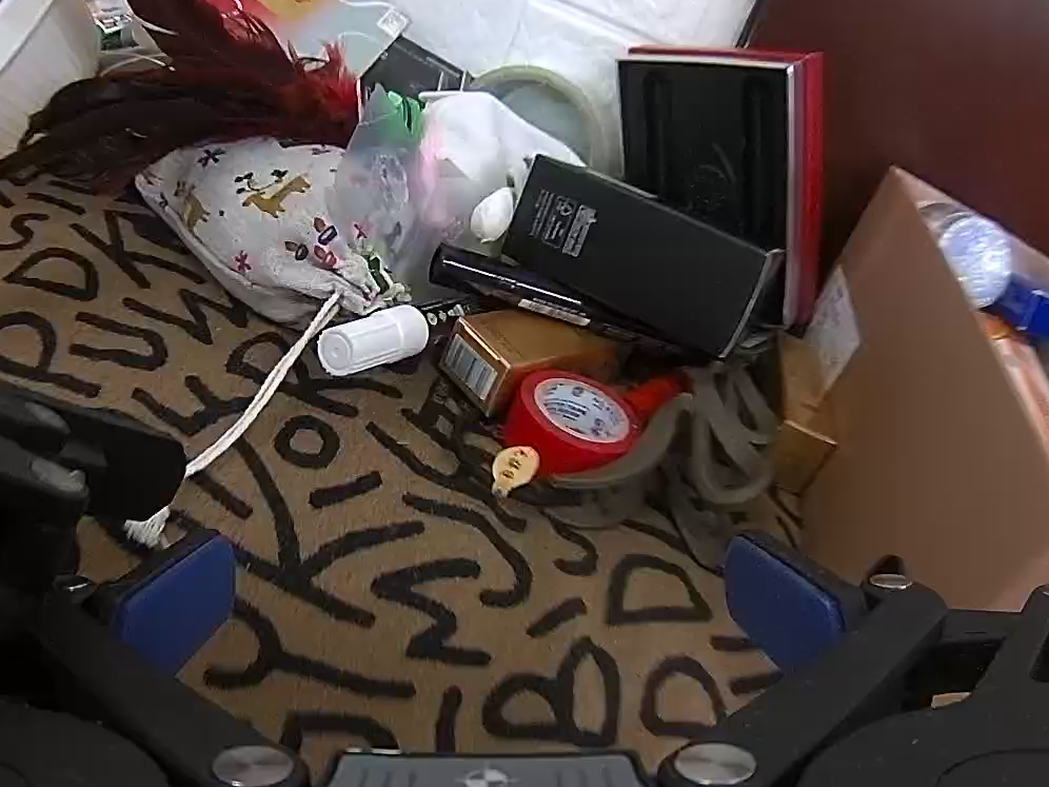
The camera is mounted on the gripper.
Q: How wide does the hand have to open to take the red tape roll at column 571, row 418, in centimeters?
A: approximately 4.3 centimeters
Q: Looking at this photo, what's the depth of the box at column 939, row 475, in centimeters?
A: approximately 21.0 centimeters
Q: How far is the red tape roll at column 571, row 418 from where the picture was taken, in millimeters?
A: approximately 272 millimeters
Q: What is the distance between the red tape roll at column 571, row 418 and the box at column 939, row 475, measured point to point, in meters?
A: approximately 0.126 meters
